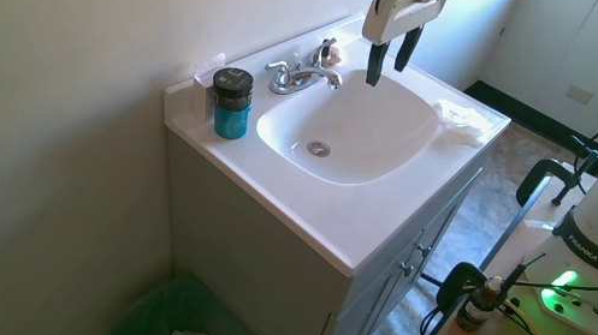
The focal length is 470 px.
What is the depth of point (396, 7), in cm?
70.0
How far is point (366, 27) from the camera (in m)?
0.720
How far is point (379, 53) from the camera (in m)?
0.772
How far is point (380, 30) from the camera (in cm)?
70.7
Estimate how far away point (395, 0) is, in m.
0.688
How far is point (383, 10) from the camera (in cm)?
69.3
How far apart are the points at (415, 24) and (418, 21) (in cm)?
0.7
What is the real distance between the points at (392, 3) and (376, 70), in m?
0.136
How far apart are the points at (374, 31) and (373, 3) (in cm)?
4.2
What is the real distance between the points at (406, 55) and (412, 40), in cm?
3.2
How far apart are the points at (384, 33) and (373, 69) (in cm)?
9.3
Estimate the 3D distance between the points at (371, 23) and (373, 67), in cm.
10.3
